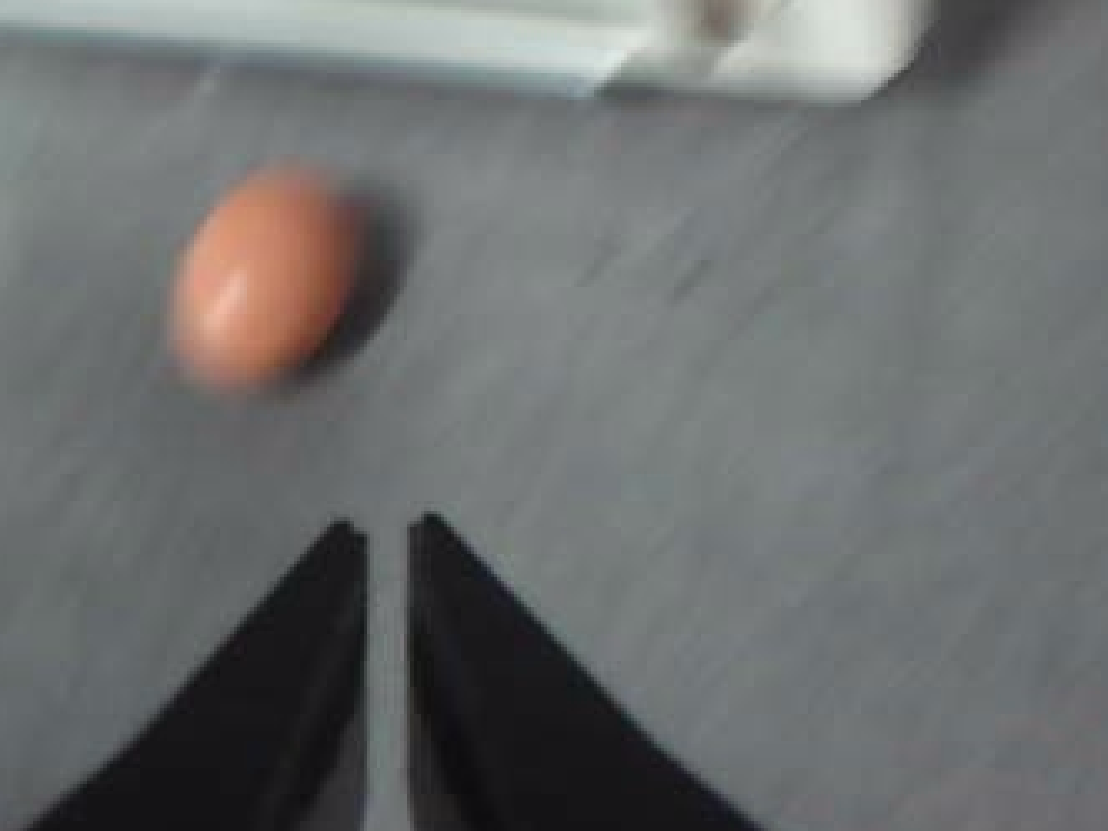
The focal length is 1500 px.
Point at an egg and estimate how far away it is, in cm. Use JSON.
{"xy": [268, 271], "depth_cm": 37.8}
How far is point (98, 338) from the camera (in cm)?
42.9
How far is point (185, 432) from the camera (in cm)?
40.2
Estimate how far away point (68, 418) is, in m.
0.42
